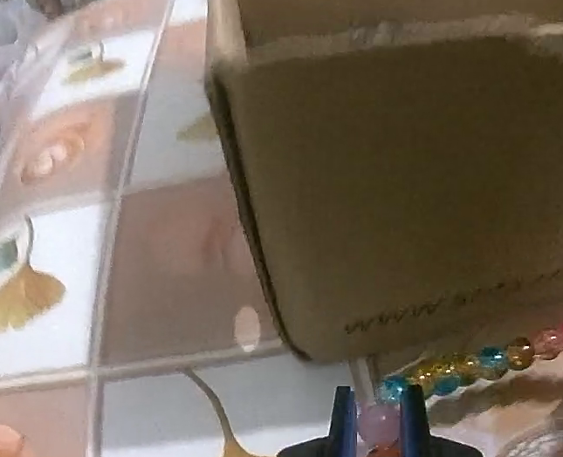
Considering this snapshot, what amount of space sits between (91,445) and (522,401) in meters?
0.148

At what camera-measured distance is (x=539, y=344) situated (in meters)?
0.156

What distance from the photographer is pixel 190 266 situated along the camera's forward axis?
0.218m

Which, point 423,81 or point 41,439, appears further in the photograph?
point 41,439

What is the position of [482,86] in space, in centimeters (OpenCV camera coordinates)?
(4.0, -3.0, 10.3)

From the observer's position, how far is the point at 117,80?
34.3 cm

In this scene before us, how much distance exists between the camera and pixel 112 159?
280 mm

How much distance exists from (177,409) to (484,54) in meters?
0.145

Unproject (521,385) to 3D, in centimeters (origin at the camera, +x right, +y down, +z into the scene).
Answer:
(7.8, 5.2, 15.9)

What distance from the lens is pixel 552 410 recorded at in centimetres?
15.0

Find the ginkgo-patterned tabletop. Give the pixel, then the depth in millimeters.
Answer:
[167, 258], 224 millimeters

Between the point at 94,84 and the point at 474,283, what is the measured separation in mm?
293

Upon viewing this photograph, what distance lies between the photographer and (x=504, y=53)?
0.317ft

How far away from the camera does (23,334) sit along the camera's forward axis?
207 millimetres

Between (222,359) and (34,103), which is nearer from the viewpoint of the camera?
(222,359)

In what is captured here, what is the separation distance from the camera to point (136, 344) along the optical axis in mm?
196

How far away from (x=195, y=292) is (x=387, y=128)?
0.123 m

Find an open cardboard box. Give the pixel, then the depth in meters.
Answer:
(551, 171), 0.125 meters

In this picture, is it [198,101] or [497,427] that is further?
[198,101]
